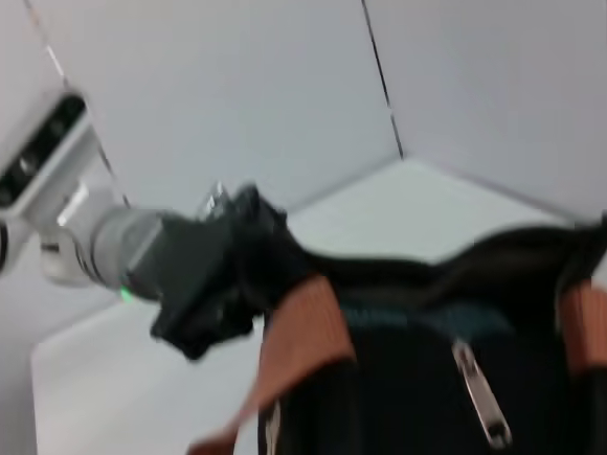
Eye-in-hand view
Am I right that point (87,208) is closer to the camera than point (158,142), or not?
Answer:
Yes
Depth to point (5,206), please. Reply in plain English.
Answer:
13.9 inches.
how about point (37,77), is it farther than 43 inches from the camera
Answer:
No
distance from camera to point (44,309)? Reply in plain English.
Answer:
Maybe 32.5 inches.
